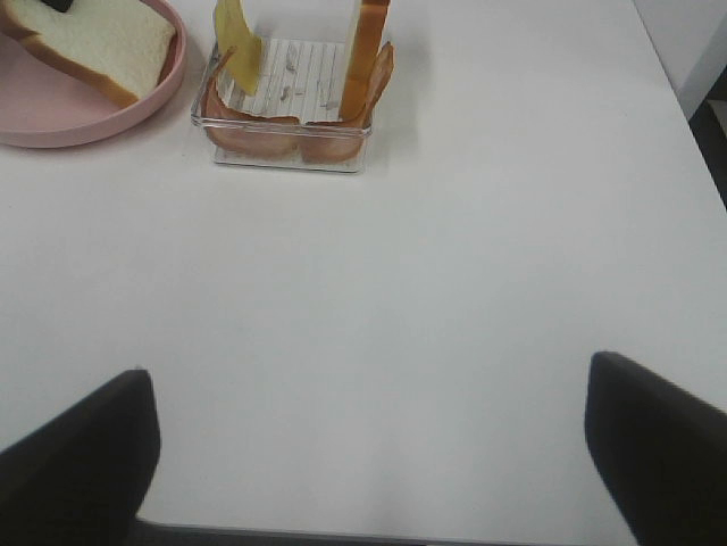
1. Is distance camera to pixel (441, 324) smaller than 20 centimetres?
Nope.
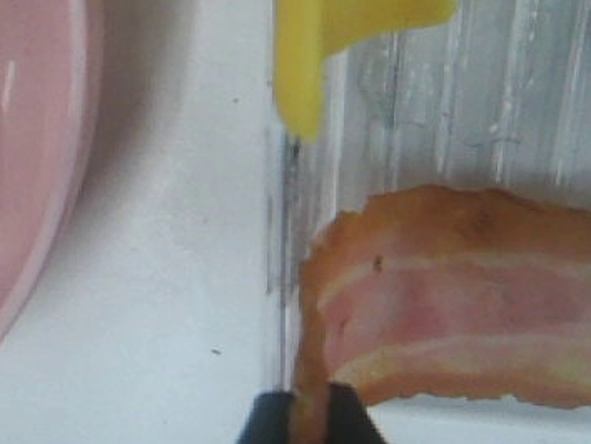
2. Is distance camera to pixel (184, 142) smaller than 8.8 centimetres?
Nope.
